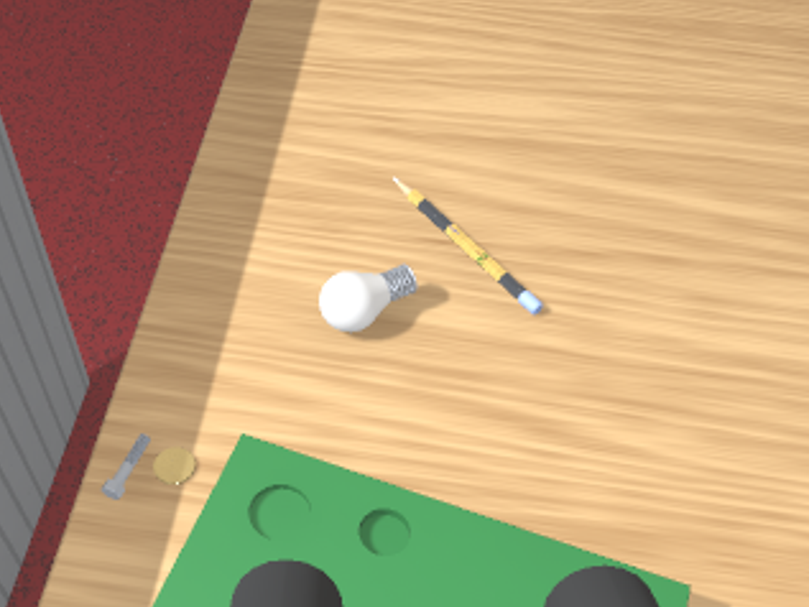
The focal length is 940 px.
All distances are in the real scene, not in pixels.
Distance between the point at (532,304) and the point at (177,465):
209 mm
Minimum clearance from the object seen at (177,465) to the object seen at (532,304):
196 mm
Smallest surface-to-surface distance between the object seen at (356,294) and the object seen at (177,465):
100 mm
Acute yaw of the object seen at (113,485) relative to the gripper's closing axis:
69°
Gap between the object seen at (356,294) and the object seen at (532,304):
46 mm
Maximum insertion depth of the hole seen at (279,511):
4 mm
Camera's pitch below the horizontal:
50°
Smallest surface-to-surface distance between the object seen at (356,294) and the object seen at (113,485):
110 mm
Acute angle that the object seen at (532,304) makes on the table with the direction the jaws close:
52°
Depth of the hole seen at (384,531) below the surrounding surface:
6 mm
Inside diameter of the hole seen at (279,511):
28 mm
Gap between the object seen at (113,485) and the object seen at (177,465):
6 mm
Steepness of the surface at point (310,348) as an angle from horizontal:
0°
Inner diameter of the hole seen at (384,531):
23 mm
